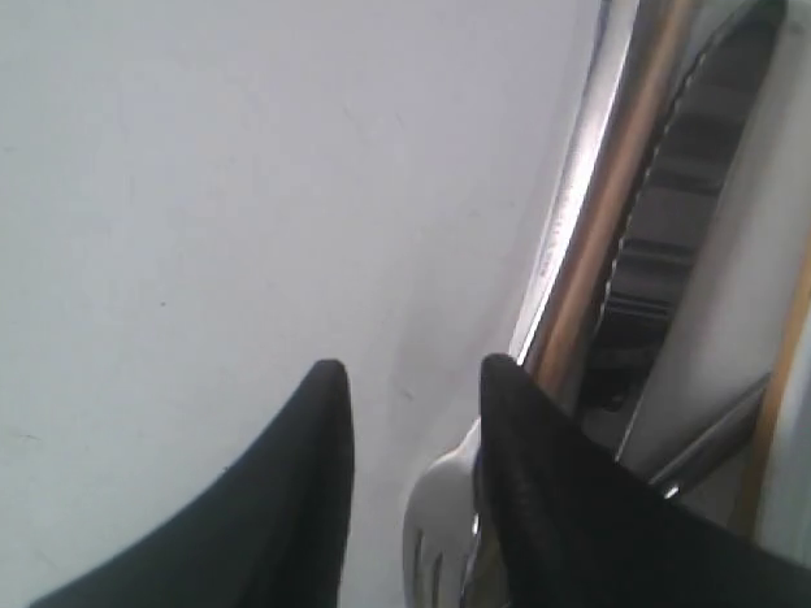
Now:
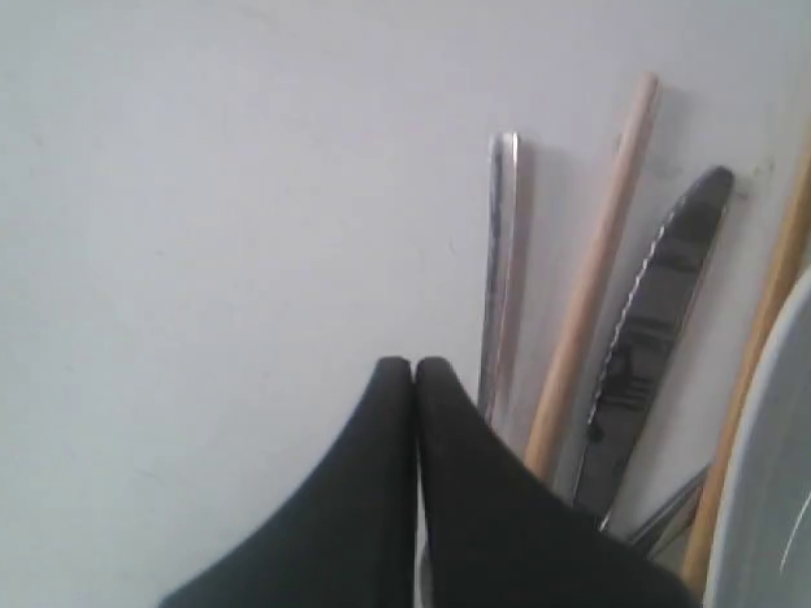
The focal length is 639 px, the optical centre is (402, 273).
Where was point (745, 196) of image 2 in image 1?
[800, 27]
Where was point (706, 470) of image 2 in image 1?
[764, 381]
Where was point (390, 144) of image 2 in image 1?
out of view
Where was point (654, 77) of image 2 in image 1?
out of view
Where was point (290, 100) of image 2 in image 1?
out of view
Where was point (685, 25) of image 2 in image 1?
out of view
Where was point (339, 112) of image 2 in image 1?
out of view
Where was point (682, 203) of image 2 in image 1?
[722, 40]
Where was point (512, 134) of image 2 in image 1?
out of view
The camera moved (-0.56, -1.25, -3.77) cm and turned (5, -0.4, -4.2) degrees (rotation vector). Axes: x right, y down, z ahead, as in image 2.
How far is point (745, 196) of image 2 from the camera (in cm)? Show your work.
In image 1: (800, 27)
Lens distortion: small
With the camera's turn undone = (800, 27) rotated by (-5, 0.4, 4.2) degrees = (810, 117)
Parallax in y = 117 - 196 = -79 px
Pixels from centre = 117 - 273 = -156 px
Depth = (focal length * move down - pixels from centre * move ahead) / parallax = (639 * (-1.25) - (-156) * (-3.77)) / (-79) = (-798.75 - 588.12) / (-79) = -1386.87 / (-79) = 17.6 cm
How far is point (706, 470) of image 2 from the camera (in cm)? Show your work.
In image 1: (764, 381)
Lens distortion: small
With the camera's turn undone = (764, 381) rotated by (-5, 0.4, 4.2) degrees = (766, 467)
Parallax in x = 766 - 706 = 60 px
Pixels from centre = 766 - 402 = 364 px
Depth = (focal length * move right - pixels from centre * move ahead) / parallax = (639 * (-0.56) - 364 * (-3.77)) / 60 = (-357.84 - (-1372.28)) / 60 = 1014.44 / 60 = 16.9 cm
